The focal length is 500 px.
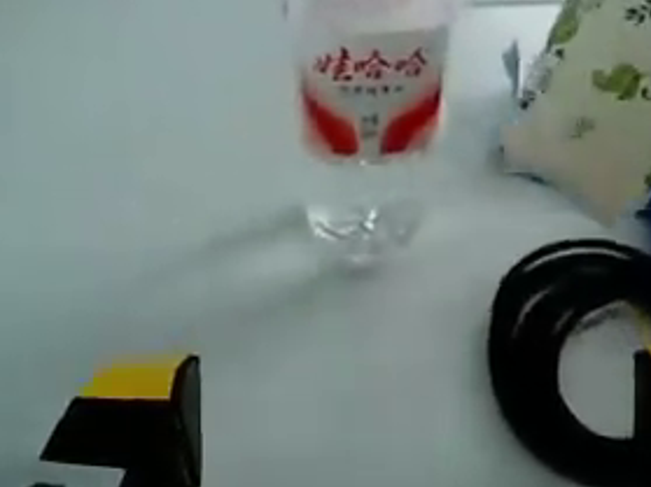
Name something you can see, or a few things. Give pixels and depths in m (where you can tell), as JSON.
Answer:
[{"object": "black coiled cable", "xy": [570, 357]}, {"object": "white table", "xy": [75, 159], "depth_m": 0.275}, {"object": "paper cup", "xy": [631, 80], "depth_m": 0.111}, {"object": "clear plastic bottle", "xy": [367, 54]}]

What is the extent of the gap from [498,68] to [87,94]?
0.305 meters

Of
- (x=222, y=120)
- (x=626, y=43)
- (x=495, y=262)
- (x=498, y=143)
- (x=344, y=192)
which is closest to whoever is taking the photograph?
(x=626, y=43)

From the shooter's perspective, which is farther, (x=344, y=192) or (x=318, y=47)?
(x=344, y=192)

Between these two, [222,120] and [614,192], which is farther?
[222,120]

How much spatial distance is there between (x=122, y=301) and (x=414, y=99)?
15.2cm

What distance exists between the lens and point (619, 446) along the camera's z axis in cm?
14.6

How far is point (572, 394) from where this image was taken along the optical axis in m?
0.168

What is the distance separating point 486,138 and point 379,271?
4.58 inches

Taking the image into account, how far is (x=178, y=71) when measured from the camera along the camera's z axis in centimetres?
33.8

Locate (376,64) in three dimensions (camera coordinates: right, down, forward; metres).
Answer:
(0.015, -0.053, 0.139)

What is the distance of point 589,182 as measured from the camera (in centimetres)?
13.4

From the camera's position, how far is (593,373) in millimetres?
172

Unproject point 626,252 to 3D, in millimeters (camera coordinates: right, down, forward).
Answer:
(133, 9, 194)

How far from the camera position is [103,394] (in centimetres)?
9.6

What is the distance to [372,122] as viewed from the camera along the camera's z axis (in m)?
0.155

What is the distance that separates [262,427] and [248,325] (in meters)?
0.045

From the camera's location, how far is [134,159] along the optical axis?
0.273 meters
